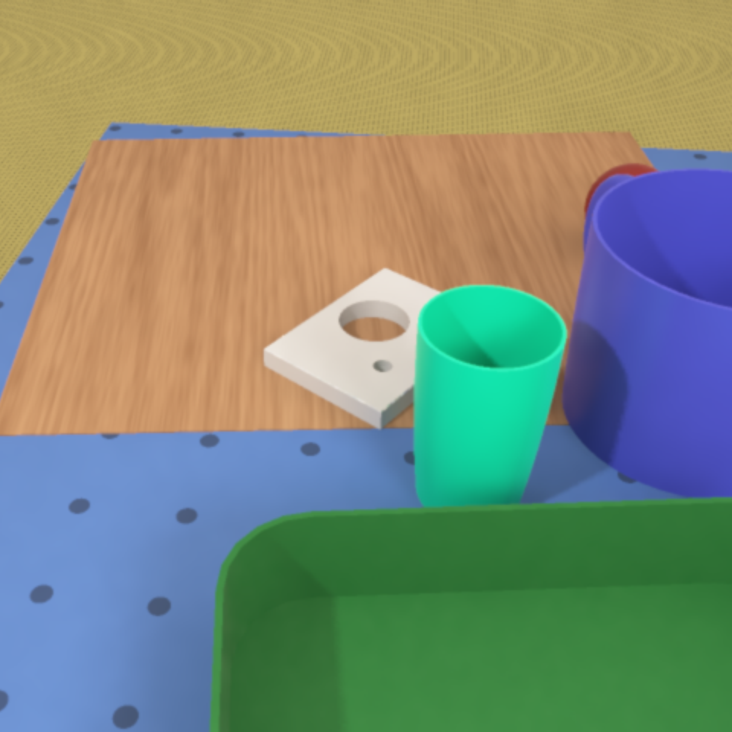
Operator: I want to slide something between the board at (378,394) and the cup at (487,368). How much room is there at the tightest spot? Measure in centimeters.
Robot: 2.4 centimeters
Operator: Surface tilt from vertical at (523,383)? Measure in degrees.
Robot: 1 deg
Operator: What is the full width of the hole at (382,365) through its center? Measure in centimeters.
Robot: 0.8 centimeters
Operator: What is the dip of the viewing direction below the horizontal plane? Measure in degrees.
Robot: 38 deg
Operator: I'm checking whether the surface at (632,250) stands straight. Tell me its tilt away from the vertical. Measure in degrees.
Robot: 1 deg
